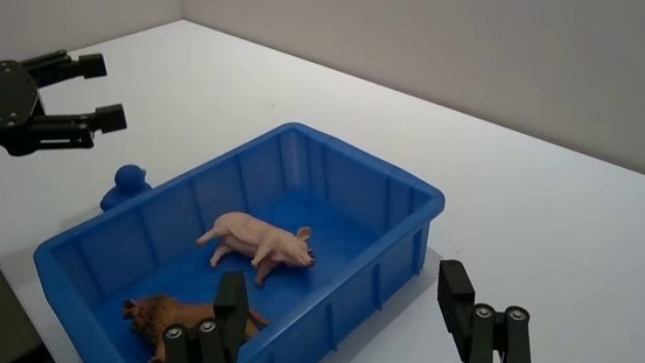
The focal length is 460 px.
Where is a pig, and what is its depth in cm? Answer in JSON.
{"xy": [270, 248], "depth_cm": 36.3}
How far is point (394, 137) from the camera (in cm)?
54.9
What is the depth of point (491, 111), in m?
0.568
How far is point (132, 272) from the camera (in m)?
0.364
